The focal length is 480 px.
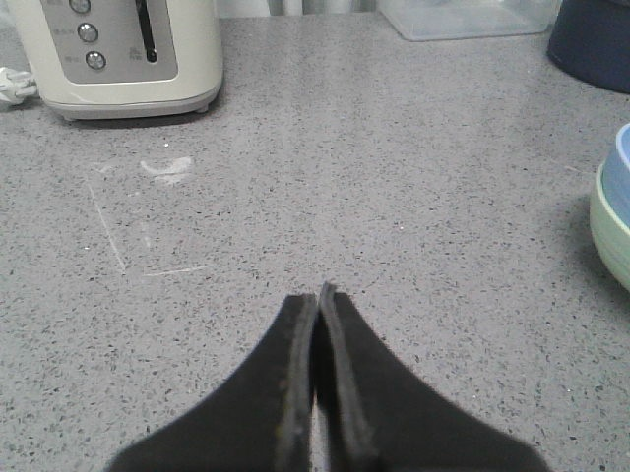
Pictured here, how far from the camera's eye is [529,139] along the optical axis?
41.8cm

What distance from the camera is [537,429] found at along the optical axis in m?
0.228

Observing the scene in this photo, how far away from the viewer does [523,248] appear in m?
0.318

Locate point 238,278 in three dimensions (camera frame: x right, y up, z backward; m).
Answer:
(-0.047, -0.039, -0.292)

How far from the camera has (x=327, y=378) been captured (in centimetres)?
9.4

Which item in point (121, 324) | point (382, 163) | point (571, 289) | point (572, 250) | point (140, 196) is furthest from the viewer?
point (382, 163)

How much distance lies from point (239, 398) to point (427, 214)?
28.4cm

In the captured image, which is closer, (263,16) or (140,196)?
(140,196)

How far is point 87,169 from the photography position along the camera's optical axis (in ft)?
1.208

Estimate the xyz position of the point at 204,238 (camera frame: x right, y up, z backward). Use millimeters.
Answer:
(-73, -16, -317)

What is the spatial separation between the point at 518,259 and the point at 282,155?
0.629 ft

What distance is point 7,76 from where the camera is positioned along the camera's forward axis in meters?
0.416

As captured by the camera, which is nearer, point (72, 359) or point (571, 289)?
point (72, 359)

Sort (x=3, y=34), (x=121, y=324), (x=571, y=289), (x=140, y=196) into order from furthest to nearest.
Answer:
(x=3, y=34) > (x=140, y=196) > (x=571, y=289) > (x=121, y=324)

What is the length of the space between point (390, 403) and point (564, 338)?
23.5cm

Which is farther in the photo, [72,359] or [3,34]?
[3,34]

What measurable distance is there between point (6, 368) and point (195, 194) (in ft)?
0.512

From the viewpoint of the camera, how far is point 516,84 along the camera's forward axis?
0.496m

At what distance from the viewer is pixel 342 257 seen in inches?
12.09

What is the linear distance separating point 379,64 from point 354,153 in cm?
17.4

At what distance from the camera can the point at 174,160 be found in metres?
0.380

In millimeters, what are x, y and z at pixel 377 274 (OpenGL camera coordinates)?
(38, -37, -296)

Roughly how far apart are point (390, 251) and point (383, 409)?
0.245 meters
